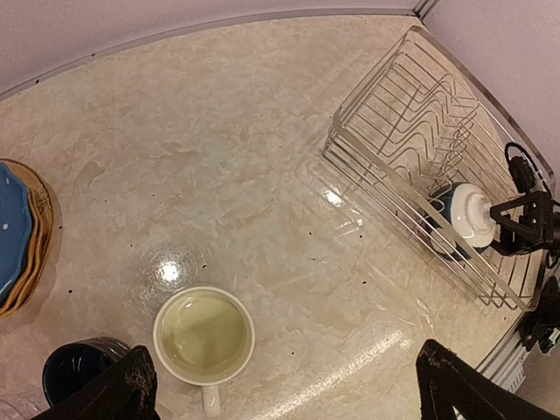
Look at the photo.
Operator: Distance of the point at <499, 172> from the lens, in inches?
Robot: 21.0 in
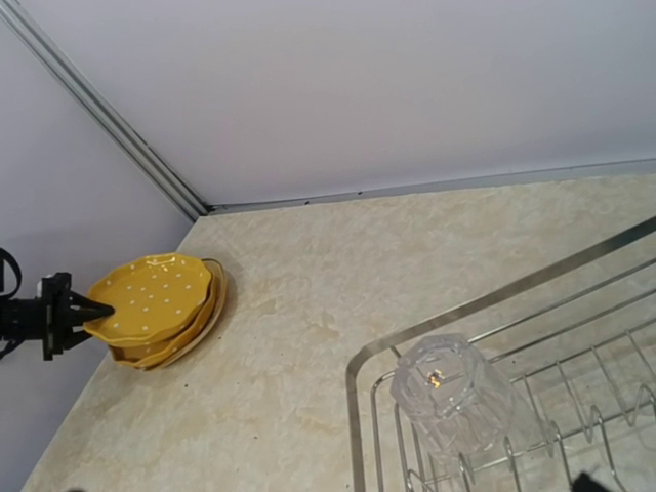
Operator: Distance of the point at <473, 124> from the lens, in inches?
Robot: 23.5 in
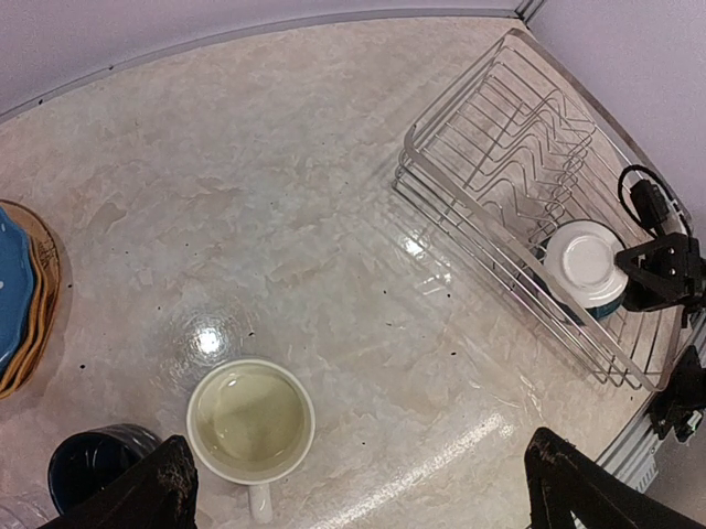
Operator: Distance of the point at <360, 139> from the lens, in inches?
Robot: 17.1 in
